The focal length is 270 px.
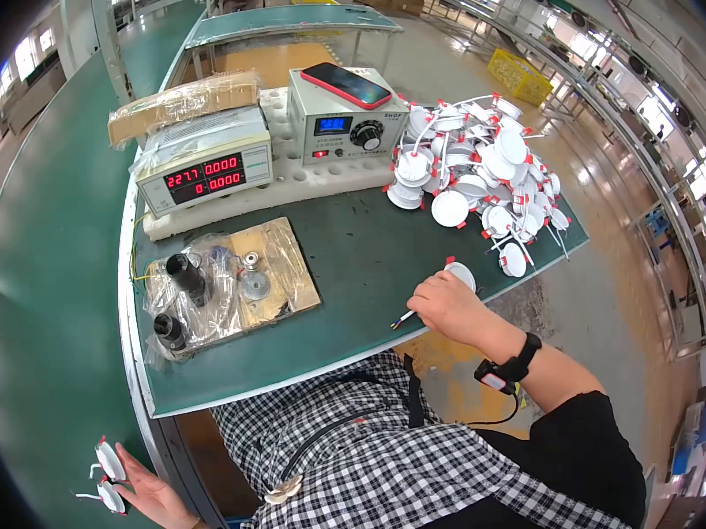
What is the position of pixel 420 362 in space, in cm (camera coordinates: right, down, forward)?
(30.2, 44.5, 115.1)

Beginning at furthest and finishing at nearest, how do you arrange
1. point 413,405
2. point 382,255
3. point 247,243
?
point 382,255 > point 247,243 > point 413,405

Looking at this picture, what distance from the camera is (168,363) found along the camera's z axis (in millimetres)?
336

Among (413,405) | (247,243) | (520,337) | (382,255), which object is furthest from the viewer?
(382,255)

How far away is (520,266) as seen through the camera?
49.4 centimetres

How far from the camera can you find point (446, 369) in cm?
112.1

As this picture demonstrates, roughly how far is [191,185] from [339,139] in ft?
0.880

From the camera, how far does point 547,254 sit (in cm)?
56.9

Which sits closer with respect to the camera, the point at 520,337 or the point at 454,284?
the point at 520,337

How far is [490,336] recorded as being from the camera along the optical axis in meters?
0.321

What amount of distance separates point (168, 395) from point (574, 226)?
109.4 centimetres

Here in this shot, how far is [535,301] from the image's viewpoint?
4.531 ft

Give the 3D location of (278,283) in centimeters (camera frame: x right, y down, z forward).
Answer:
(-11.5, 3.0, 40.9)

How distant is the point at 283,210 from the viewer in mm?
483

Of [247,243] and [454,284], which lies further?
[247,243]

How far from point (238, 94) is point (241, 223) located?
235 millimetres

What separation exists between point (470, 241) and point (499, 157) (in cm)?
18.7

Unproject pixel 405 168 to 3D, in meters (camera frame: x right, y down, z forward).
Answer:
(0.097, -0.182, 0.481)

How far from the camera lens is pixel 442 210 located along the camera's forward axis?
1.668 ft

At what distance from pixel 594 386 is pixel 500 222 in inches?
15.12

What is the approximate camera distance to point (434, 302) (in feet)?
1.205

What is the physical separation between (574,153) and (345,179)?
4.001 m
